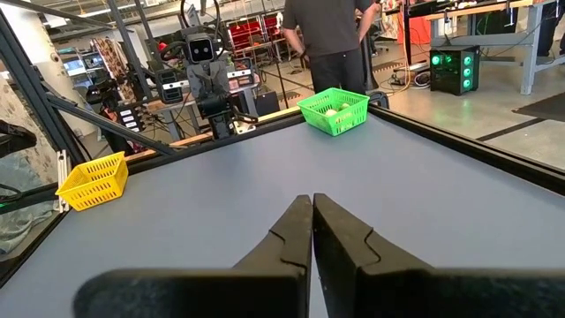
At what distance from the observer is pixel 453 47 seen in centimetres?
301.8

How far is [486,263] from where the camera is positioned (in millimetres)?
266

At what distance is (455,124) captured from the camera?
2387 millimetres

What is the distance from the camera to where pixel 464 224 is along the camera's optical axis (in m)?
0.315

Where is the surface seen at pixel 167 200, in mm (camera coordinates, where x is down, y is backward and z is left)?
(76, -548, 222)

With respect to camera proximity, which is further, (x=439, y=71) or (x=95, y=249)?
(x=439, y=71)

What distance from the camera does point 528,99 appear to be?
2.498 m

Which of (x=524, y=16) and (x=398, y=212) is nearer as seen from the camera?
(x=398, y=212)

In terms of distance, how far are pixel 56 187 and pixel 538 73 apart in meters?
4.058

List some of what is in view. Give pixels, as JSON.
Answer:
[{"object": "person", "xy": [328, 40]}]

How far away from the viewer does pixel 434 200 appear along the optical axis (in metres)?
0.362

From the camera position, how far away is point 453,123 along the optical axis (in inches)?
95.63

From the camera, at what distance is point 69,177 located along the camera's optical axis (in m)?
0.619

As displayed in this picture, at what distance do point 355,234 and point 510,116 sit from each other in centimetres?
289.5

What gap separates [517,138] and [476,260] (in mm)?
2258

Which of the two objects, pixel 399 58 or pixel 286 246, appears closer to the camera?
pixel 286 246

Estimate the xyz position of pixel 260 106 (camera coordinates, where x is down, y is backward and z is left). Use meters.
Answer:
(-0.472, -2.514, 0.194)

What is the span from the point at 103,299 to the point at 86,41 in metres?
4.666
